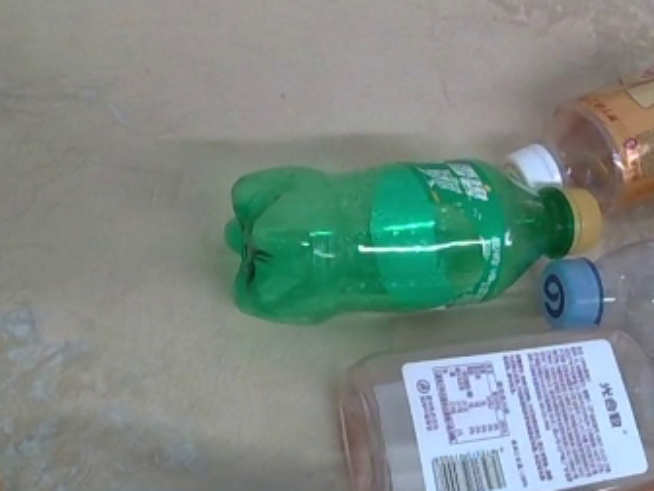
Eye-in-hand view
Would someone who claims the blue cap at pixel (573, 291) lies right of the image centre be mistaken?
No.
A list of the two items meant to run from left to right was accidentally written right to left. Which item heads that mistaken list, the blue cap at pixel (573, 291) or the green bottle at pixel (396, 236)?
The blue cap.
